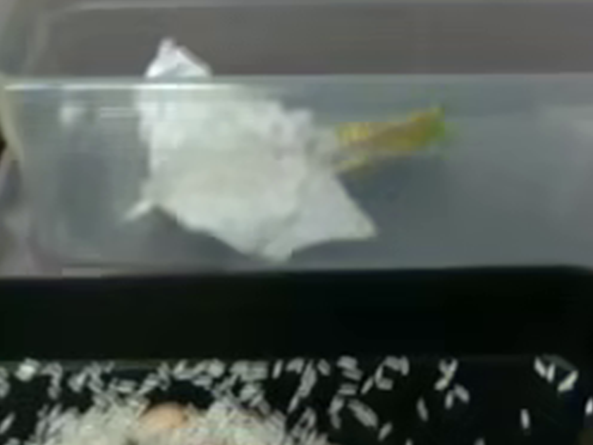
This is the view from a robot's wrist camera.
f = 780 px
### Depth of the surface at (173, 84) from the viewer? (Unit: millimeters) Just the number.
274

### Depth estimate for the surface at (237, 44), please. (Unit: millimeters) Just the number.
379

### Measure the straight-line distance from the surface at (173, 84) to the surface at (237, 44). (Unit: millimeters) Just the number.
113

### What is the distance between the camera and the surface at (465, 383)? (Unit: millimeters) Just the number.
300

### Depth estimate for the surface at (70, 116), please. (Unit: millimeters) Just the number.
277

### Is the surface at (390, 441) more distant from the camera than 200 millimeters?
Yes.

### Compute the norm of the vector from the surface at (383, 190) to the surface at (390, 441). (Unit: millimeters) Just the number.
114

